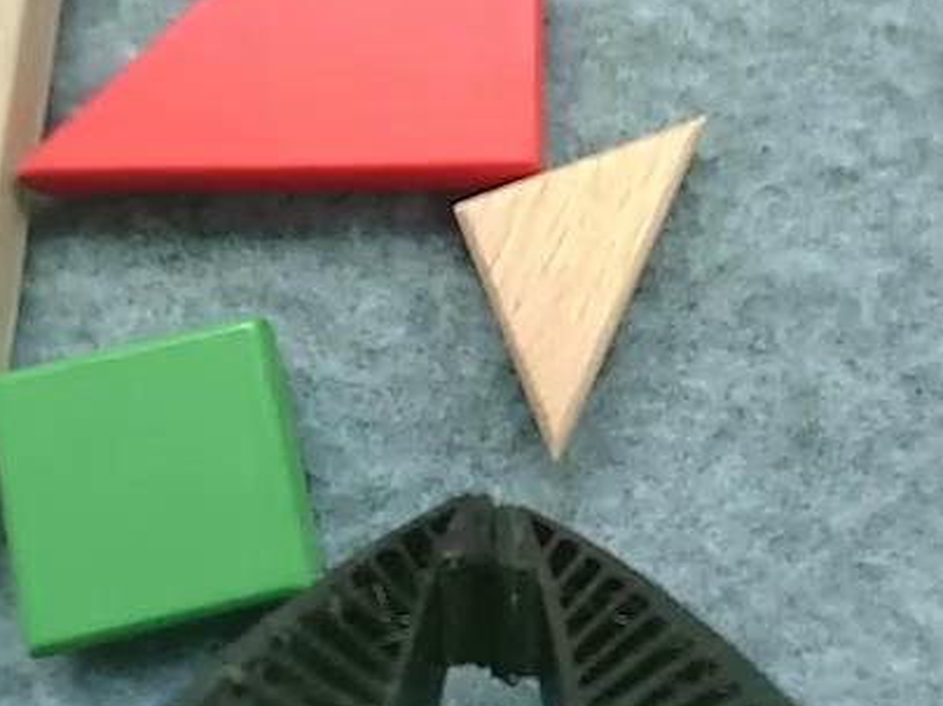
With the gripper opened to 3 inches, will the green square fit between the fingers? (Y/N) Y
